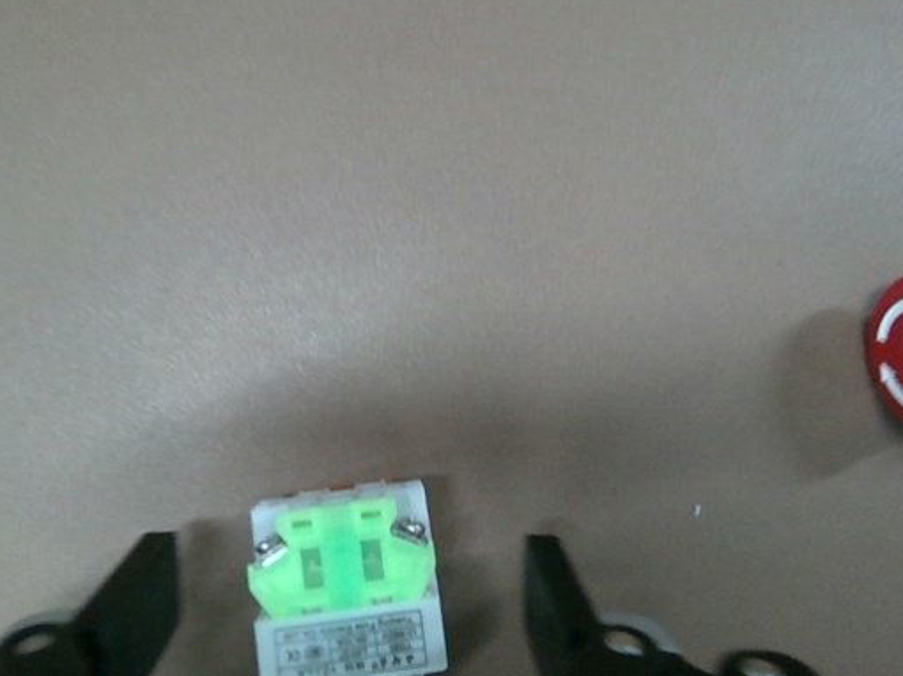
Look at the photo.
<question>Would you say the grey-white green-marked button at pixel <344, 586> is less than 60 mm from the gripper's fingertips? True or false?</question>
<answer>True.</answer>
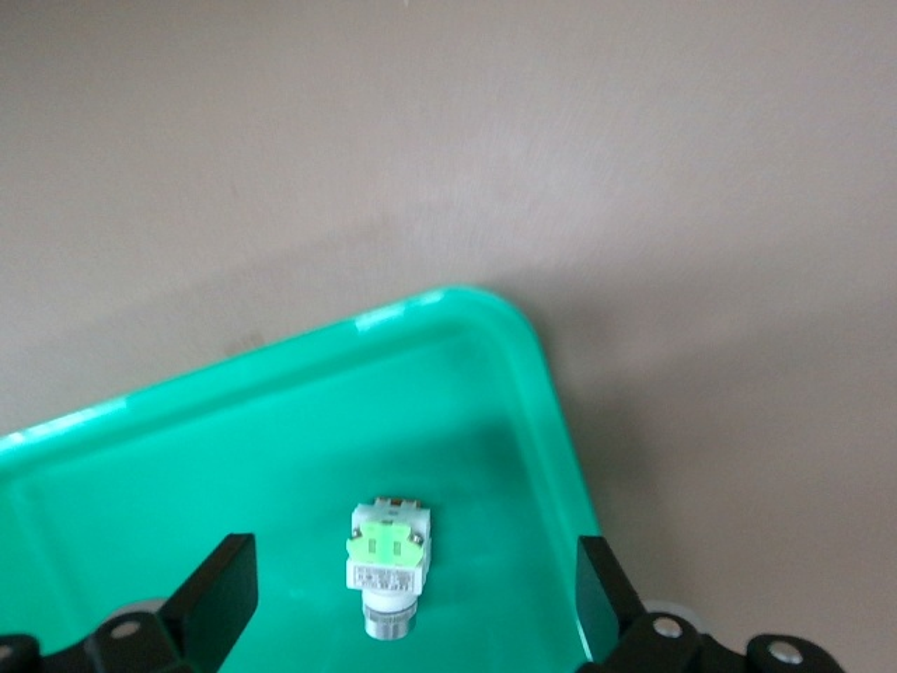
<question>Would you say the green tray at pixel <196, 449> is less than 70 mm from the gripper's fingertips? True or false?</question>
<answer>False.</answer>
